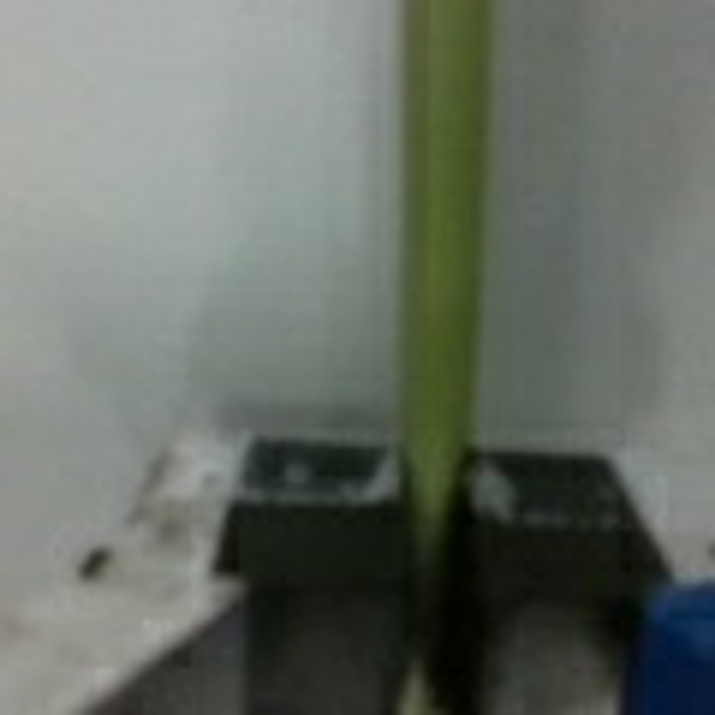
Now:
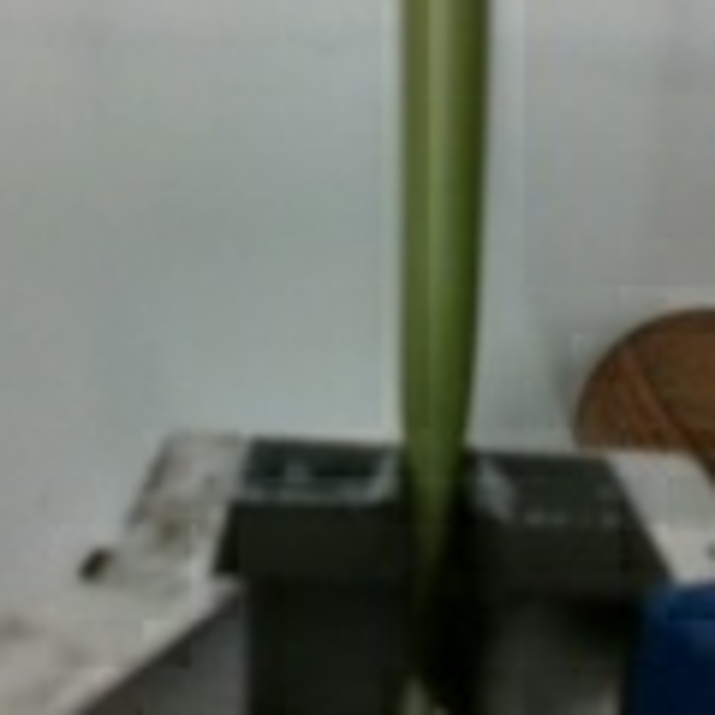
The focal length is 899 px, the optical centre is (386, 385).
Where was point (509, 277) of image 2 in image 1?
out of view
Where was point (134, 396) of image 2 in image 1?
out of view
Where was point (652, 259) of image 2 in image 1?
out of view
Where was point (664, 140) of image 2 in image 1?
out of view
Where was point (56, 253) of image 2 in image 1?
out of view
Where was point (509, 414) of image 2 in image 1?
out of view
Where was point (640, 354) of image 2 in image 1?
out of view
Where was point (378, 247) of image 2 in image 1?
out of view
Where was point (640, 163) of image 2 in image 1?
out of view
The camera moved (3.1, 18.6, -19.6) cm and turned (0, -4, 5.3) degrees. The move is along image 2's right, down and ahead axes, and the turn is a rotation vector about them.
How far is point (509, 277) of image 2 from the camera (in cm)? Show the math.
Match in image 1: out of view, so can't triangulate
Depth ≈ 31.9 cm
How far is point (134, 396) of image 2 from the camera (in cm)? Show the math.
Match in image 1: out of view, so can't triangulate
Depth ≈ 34.0 cm
